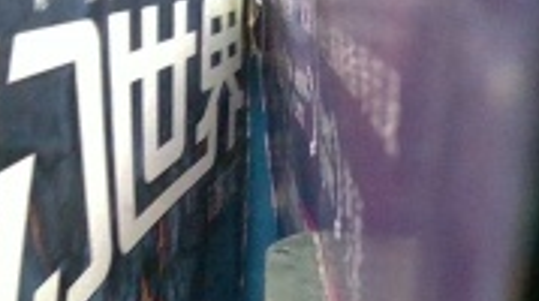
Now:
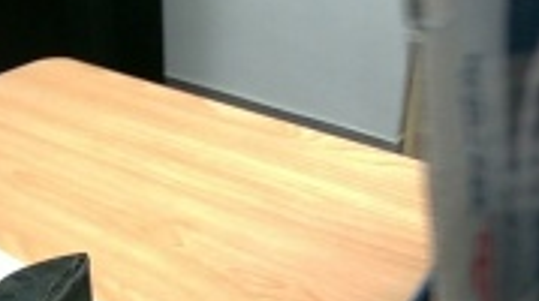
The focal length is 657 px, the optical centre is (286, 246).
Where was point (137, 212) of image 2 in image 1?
out of view
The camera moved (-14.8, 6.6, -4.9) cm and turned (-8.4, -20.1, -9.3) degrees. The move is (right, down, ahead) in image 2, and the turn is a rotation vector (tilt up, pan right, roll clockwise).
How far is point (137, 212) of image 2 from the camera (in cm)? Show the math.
In image 1: out of view, so can't triangulate
Depth ≈ 42.7 cm
